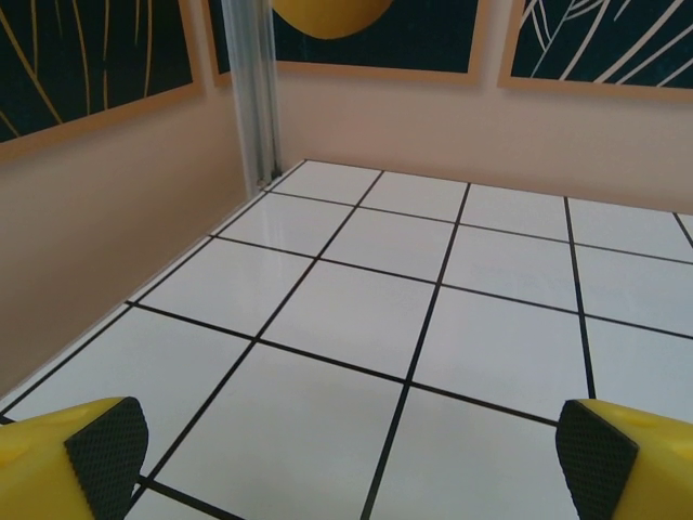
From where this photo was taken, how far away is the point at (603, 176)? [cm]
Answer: That's 43.9 centimetres.
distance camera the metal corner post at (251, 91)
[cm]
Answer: I'd estimate 47.4 centimetres.
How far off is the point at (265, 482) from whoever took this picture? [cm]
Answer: 19.9 centimetres from the camera.
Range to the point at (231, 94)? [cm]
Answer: About 47.2 centimetres from the camera.
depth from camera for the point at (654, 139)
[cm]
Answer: 40.6 centimetres.
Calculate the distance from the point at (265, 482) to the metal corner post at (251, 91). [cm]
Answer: About 40.7 centimetres, straight-line.
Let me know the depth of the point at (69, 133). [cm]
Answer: 30.7 centimetres from the camera.
